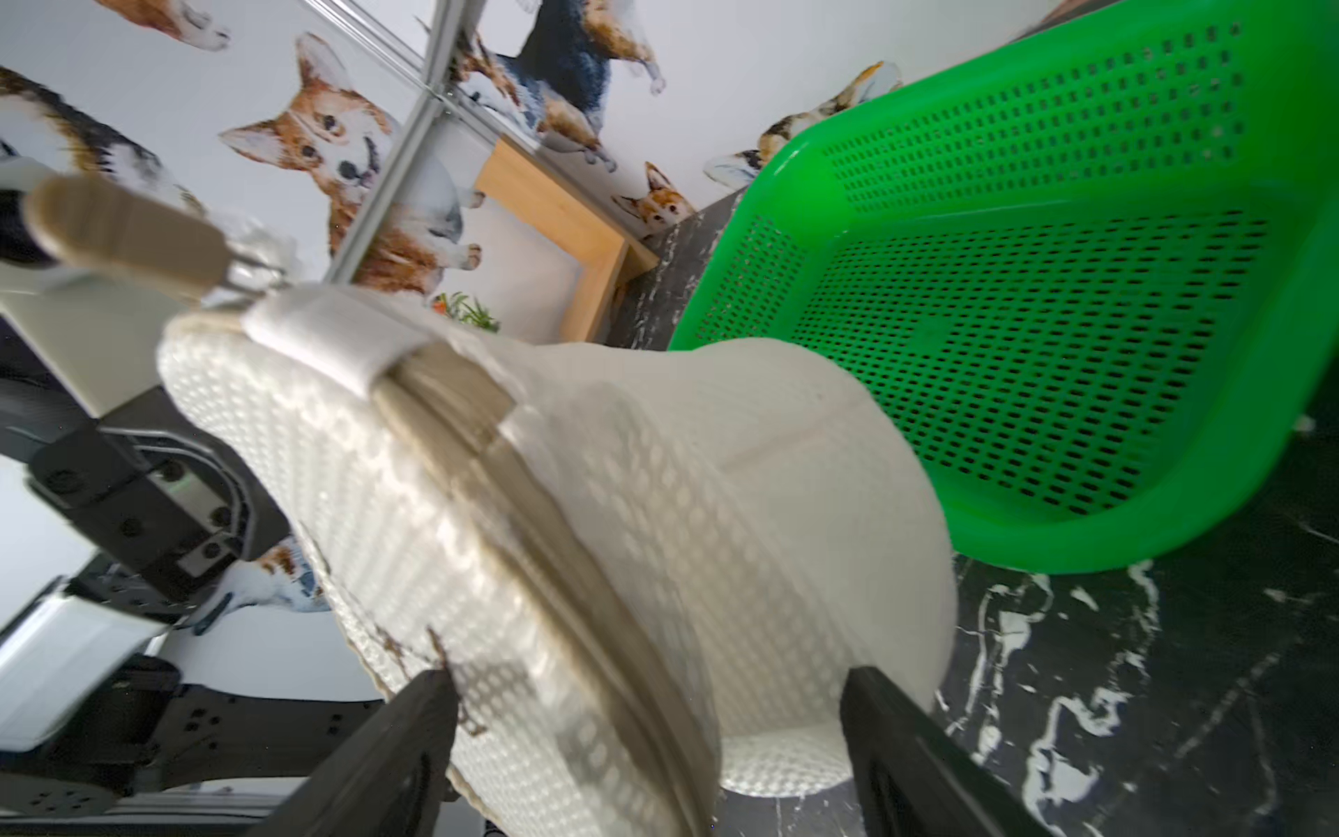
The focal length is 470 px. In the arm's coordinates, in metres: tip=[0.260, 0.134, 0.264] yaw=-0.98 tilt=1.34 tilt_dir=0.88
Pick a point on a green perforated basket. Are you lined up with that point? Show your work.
Green perforated basket: pixel (1048, 239)
Where the gripper would land if lowered straight down: (1067, 803)
Error right in the image ≈ 0.134 m (as if seen from straight overhead; perspective puts the point's pixel left of the landing spot)
Error up in the image ≈ 0.275 m
Image right, in the arm's axes = (cos(yaw), sin(yaw)) = (cos(-0.98), sin(-0.98)) = (0.557, -0.830)
Image up, in the arm's axes = (-sin(yaw), cos(yaw)) = (0.830, 0.557)
Move = error right × image right + error up × image up = 0.134 × (0.557, -0.830) + 0.275 × (0.830, 0.557) = (0.303, 0.042) m
Target = tip + move = (0.260, 0.134) + (0.303, 0.042) = (0.563, 0.176) m
Length of the move = √(0.303² + 0.042²) = 0.306 m
Lined up (within 0.02 m)? 0.306 ≥ 0.02, so no
